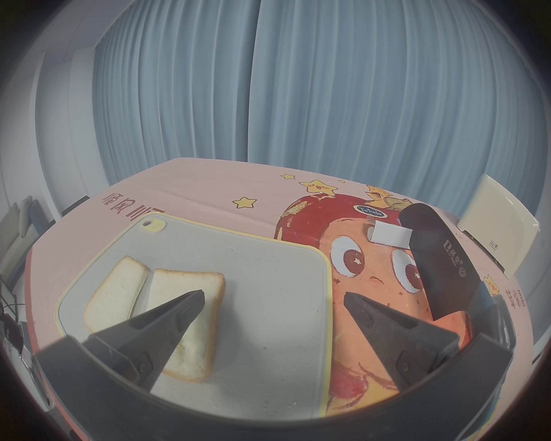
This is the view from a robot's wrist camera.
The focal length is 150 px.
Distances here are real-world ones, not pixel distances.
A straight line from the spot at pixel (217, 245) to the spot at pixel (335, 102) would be 85 centimeters long.
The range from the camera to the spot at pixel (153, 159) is 115 centimeters.
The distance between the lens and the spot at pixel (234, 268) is 13 centimeters.
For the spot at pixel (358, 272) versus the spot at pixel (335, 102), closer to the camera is the spot at pixel (358, 272).
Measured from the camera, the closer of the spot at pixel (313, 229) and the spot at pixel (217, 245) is the spot at pixel (217, 245).
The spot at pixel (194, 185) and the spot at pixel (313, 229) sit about 24 centimeters from each other.
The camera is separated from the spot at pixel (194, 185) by 27 centimeters.
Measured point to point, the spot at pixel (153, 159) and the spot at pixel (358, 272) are 176 centimeters apart.
